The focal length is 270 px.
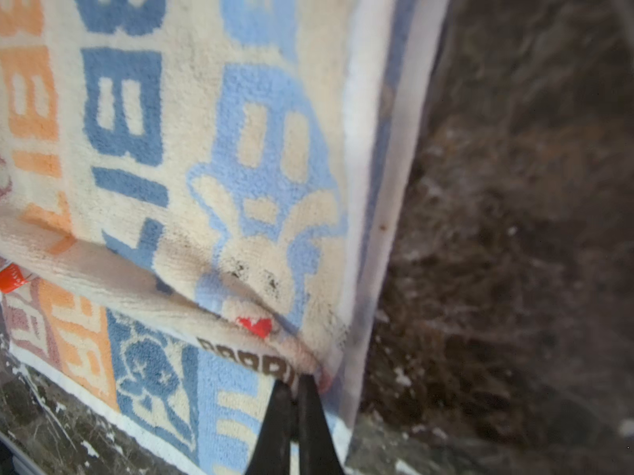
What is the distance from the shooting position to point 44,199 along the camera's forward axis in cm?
11.3

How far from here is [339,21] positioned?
6.5 centimetres

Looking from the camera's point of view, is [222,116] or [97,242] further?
[97,242]

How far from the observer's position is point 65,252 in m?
0.11

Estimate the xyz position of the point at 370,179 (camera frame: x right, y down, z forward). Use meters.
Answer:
(0.014, -0.015, 0.074)

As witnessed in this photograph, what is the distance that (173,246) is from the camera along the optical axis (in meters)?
0.10

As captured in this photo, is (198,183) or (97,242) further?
(97,242)

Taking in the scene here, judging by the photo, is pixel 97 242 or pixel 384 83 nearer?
pixel 384 83

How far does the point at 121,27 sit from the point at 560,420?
0.17 m

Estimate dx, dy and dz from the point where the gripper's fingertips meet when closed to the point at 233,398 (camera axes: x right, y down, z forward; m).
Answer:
(-0.026, 0.013, 0.016)

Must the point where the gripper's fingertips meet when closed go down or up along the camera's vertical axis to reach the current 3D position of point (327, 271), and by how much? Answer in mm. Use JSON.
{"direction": "up", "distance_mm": 41}

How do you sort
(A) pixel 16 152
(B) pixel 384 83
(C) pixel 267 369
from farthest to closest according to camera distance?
1. (A) pixel 16 152
2. (C) pixel 267 369
3. (B) pixel 384 83

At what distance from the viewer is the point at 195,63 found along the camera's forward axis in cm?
7.6

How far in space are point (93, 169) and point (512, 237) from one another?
14.3 centimetres

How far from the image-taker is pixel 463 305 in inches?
3.07

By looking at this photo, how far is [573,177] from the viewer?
65 millimetres

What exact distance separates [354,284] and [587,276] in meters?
0.05

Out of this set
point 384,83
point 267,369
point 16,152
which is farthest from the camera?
point 16,152

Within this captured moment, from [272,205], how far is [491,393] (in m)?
0.08

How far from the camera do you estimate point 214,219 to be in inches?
3.44

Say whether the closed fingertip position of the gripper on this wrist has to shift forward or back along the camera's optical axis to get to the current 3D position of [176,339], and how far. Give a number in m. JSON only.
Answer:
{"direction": "forward", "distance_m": 0.018}

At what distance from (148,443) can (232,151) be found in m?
0.17

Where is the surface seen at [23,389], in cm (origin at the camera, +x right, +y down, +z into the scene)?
(-25.5, 12.4, 20.8)

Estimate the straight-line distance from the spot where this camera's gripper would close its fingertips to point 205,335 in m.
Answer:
0.04

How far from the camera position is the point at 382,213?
0.08 m

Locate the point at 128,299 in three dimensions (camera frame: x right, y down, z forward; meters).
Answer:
(-0.078, 0.024, 0.103)

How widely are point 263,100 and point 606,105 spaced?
76 mm
